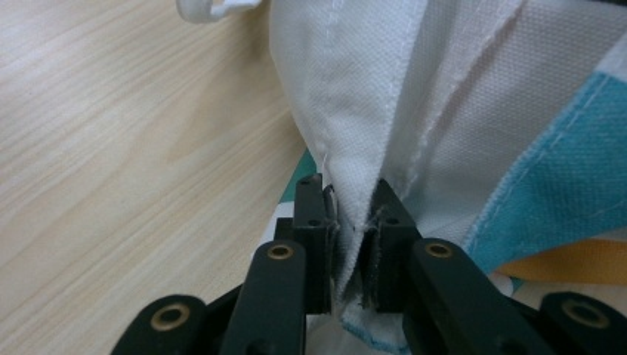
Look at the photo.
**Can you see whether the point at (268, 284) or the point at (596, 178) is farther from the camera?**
the point at (596, 178)

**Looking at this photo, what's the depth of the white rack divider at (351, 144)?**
can't see any white rack divider

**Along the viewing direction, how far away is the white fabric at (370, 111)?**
86 mm

